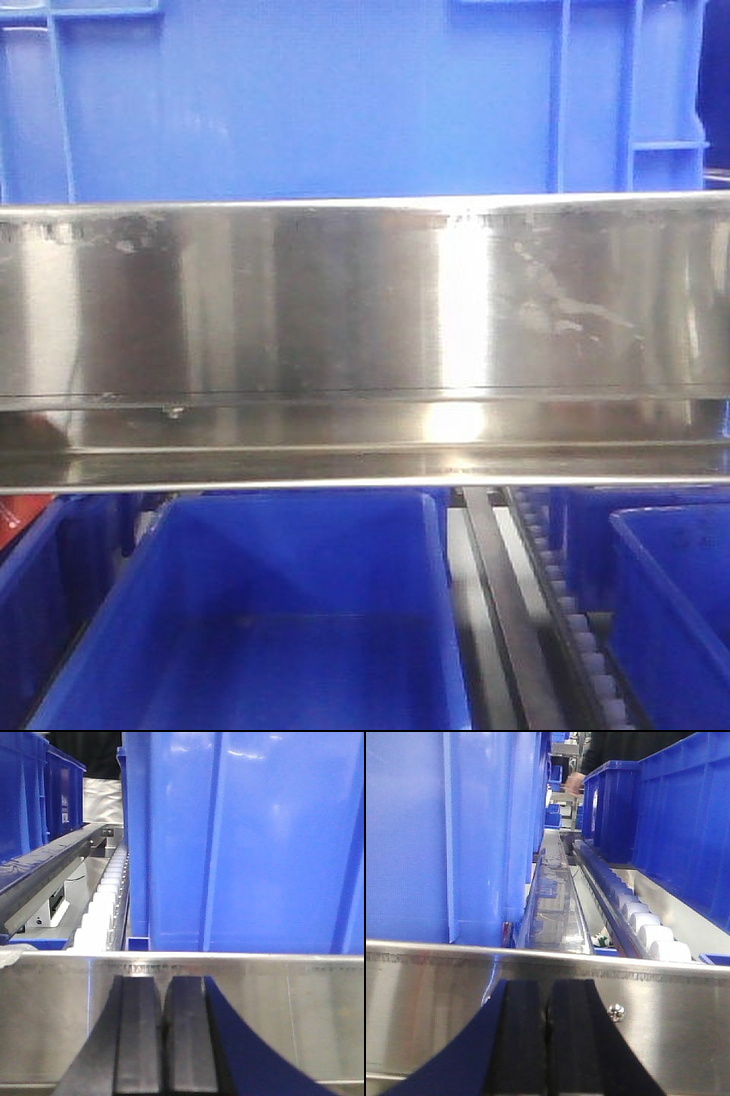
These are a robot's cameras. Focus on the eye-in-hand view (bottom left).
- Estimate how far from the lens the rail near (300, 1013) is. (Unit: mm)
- 202mm or so.
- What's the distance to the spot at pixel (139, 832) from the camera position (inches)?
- Its depth is about 8.3in.
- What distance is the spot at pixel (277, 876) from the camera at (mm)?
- 204mm or so.
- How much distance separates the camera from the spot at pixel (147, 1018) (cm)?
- The camera is 8.9cm from the spot at pixel (147, 1018).
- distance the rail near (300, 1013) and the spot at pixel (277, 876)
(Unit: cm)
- It's about 7.2cm.
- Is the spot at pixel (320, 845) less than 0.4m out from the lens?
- Yes.
